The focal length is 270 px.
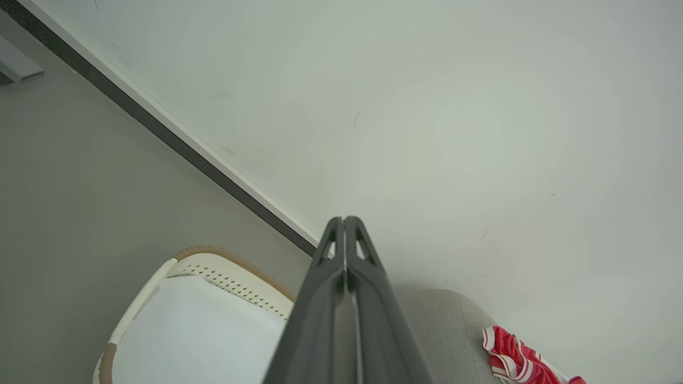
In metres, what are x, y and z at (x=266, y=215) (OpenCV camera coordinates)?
(-0.199, 0.061, 0.706)

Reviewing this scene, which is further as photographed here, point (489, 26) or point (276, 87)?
point (276, 87)

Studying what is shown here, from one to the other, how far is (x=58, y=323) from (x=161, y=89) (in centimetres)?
44.2

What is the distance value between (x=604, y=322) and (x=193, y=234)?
1243mm

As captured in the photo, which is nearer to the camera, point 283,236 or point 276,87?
point 276,87

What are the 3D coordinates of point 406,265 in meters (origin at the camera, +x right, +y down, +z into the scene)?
(0.187, 0.213, 0.774)

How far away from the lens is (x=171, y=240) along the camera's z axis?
0.51 metres

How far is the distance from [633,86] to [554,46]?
0.17 m

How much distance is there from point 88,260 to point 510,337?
778mm

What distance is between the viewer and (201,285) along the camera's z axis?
1.450ft

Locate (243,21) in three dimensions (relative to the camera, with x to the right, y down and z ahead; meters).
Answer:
(-0.167, -0.289, 0.458)

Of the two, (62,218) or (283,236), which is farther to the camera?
(283,236)

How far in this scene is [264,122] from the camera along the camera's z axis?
56.2 centimetres

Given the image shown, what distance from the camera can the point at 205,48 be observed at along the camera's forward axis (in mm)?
489

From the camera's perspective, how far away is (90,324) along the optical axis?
358 millimetres

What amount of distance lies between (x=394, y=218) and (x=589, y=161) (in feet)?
1.36

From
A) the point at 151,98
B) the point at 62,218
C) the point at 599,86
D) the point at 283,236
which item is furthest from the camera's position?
the point at 283,236

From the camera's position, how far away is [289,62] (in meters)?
0.49

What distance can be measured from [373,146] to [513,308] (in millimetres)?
721

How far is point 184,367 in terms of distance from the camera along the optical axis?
1.198ft

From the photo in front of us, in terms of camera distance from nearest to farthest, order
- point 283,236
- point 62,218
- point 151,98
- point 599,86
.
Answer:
point 62,218 < point 599,86 < point 151,98 < point 283,236

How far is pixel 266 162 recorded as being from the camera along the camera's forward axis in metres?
0.62

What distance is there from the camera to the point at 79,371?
1.062 ft
